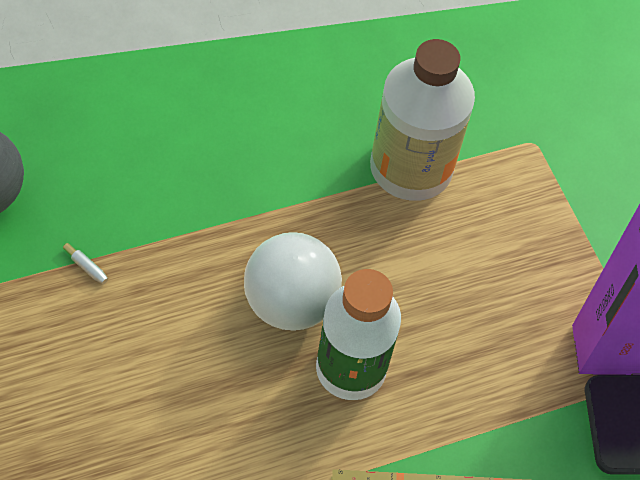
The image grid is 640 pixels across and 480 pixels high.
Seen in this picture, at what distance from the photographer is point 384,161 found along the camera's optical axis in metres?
0.897

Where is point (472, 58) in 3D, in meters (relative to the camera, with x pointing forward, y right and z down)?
(0.993, 0.123, -0.146)

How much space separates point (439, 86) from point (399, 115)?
35 mm

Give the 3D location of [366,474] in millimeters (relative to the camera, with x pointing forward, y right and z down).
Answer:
(794, 30, 151)

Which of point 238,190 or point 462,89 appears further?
point 238,190

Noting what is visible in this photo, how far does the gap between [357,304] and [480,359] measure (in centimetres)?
15.0

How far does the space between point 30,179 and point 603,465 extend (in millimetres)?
453

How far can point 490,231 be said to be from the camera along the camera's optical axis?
91.1 centimetres

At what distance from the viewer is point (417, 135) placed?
849 millimetres

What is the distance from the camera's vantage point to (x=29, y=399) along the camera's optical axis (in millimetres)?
818

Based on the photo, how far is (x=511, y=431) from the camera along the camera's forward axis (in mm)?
832

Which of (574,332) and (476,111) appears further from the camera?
(476,111)

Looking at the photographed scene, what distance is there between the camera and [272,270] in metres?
0.810

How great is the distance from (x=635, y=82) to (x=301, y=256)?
1.148 ft

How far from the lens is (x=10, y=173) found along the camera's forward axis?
0.850 metres

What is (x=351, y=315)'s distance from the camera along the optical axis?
754 millimetres

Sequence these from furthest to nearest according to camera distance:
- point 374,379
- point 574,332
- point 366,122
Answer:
point 366,122
point 574,332
point 374,379

